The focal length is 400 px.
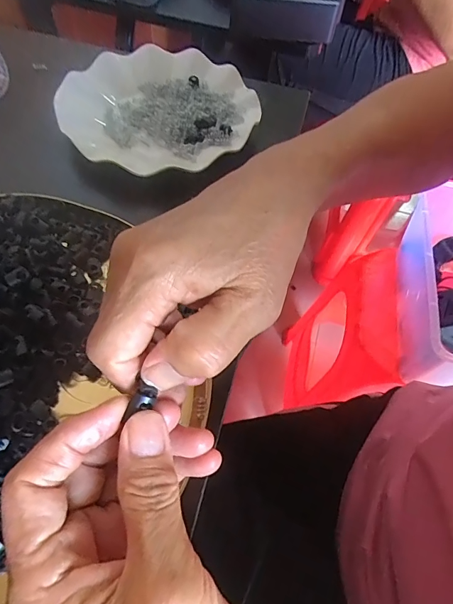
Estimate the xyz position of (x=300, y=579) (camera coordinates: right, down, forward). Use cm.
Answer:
(6.4, 23.7, 34.0)

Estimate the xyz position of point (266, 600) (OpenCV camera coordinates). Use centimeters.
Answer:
(3.3, 24.4, 32.5)

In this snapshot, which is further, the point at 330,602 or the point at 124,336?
the point at 330,602

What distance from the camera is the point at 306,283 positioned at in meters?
1.166

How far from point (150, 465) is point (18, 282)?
174 mm

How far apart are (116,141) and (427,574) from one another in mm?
412

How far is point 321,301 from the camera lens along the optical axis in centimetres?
84.0

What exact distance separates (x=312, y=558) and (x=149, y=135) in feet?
1.370

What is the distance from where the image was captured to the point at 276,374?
40.65 inches

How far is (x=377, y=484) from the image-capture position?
32.5cm

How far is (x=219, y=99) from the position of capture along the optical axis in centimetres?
39.8

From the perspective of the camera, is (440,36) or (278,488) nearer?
(278,488)

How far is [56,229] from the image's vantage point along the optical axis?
12.27 inches

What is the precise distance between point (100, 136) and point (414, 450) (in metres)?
0.377

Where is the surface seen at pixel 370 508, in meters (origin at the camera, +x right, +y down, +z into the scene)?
(0.116, 0.167, 0.321)

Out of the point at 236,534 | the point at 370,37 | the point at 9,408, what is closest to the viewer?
the point at 9,408

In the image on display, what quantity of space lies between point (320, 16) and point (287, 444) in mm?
501

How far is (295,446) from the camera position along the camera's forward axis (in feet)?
1.409

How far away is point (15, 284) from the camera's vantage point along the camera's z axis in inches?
10.43

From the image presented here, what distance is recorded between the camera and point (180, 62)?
41.9cm

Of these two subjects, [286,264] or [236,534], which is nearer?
[286,264]

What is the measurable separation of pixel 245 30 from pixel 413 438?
50.4 centimetres

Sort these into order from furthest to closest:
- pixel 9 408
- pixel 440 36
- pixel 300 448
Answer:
pixel 440 36 > pixel 300 448 > pixel 9 408
